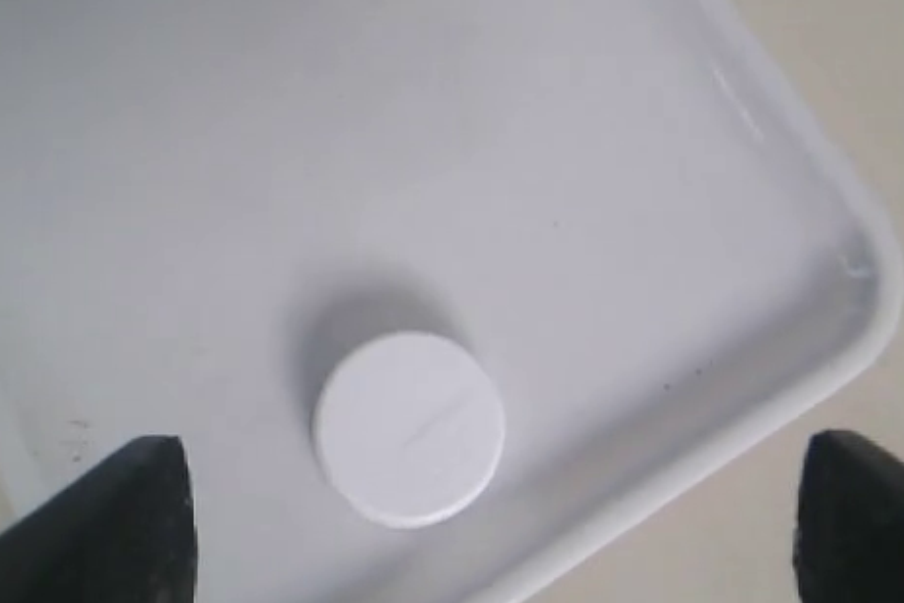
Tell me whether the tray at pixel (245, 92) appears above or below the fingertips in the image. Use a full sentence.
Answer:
The tray at pixel (245, 92) appears above the fingertips in the image.
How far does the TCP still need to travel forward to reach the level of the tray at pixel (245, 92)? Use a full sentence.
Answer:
Depth-wise, along the approach, the tray at pixel (245, 92) lies in front of the fingers by 13.1 centimeters.
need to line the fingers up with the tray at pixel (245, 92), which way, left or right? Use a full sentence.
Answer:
The side of the gripper that the tray at pixel (245, 92) is on is the left.
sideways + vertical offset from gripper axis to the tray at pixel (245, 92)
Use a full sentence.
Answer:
The sideways and vertical offset from the gripper's axis to the tray at pixel (245, 92) is 5.9 centimeters to the left and 2.5 centimeters up.
